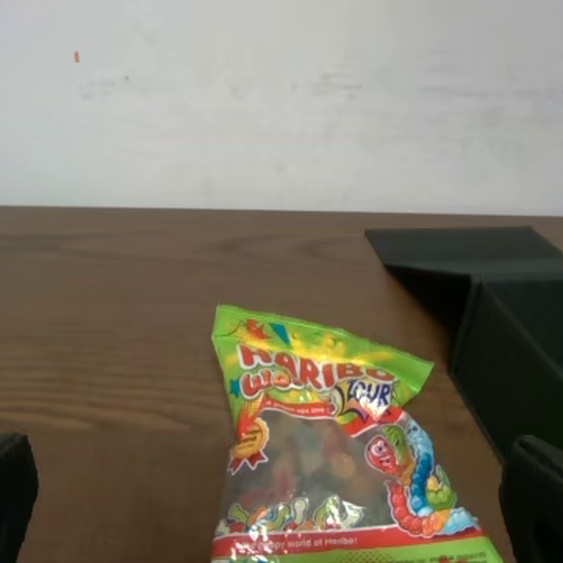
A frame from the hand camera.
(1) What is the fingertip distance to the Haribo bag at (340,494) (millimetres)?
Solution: 176 mm.
